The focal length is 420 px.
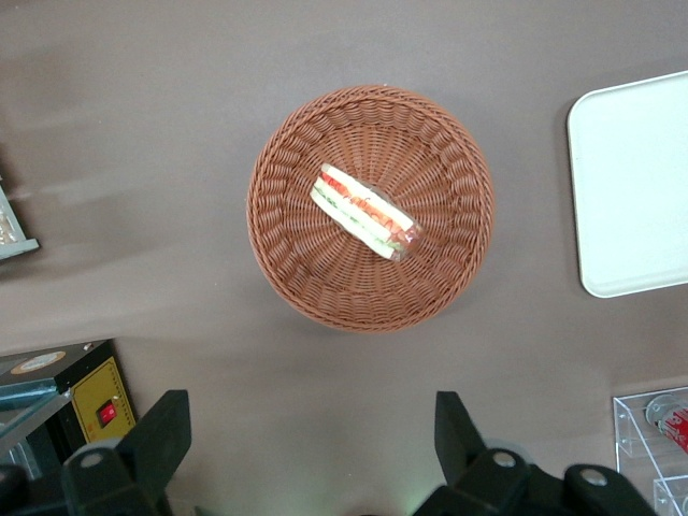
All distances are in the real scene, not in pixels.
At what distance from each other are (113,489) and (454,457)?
3.46 inches

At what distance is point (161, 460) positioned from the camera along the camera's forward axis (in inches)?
4.95

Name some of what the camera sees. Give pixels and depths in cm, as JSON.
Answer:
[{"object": "round reddish-brown basket", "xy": [291, 247], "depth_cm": 54.8}, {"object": "sandwich", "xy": [364, 211], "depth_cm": 45.2}, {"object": "cream tray", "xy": [634, 183], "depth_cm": 52.9}]

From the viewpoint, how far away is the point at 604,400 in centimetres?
60.0

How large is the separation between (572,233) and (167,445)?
0.56 metres

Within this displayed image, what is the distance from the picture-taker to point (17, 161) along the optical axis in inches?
21.46

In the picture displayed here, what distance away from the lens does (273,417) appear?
62.2cm

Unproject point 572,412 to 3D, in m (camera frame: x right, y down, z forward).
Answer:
(0.330, 0.217, 0.606)

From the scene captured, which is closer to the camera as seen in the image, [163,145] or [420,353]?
[163,145]

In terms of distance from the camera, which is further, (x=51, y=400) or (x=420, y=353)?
(x=420, y=353)

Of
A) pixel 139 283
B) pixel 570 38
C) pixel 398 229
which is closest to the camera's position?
pixel 398 229

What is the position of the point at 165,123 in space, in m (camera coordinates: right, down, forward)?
(-0.232, -0.180, 0.529)

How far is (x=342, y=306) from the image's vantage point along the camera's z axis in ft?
1.79

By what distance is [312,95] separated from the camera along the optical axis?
1.698ft

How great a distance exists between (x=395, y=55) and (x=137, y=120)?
1.100ft

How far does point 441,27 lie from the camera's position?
496 millimetres

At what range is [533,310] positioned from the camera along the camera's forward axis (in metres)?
0.57

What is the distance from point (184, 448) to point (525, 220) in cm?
51.0
